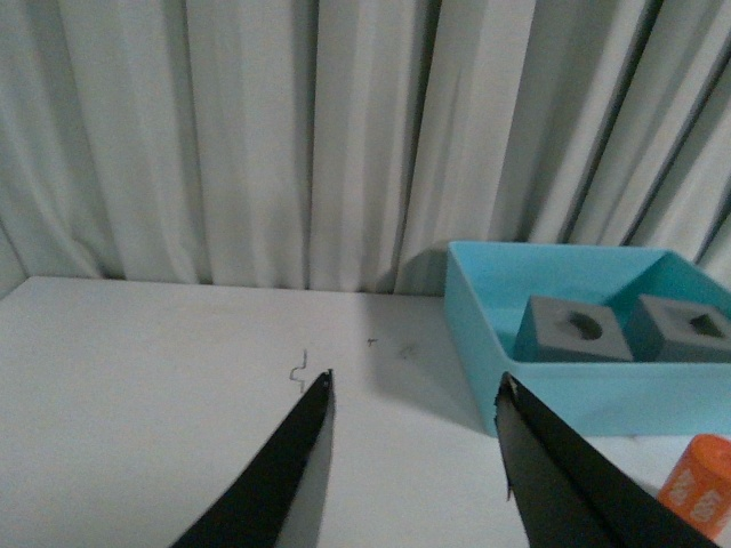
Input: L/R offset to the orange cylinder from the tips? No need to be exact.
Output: Right: 24 cm.
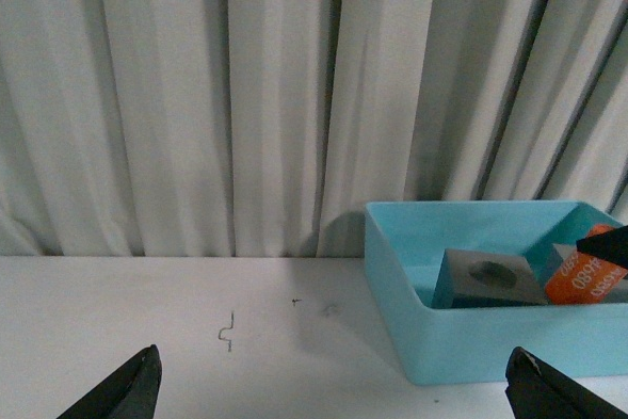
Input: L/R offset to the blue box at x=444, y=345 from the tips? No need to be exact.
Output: Right: 14 cm.
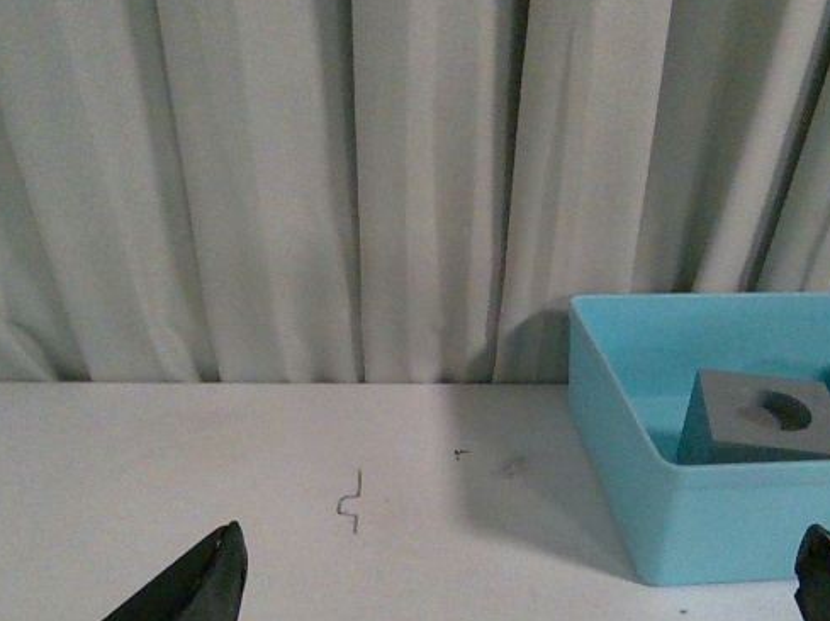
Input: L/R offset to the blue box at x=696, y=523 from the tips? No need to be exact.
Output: Right: 14 cm.
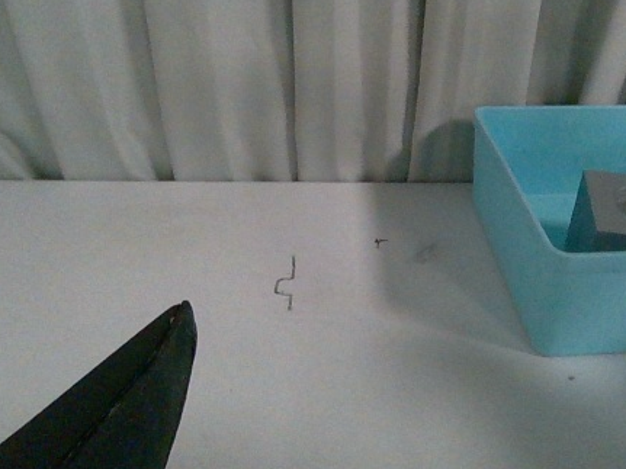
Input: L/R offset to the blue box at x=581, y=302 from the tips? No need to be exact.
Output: Right: 14 cm.
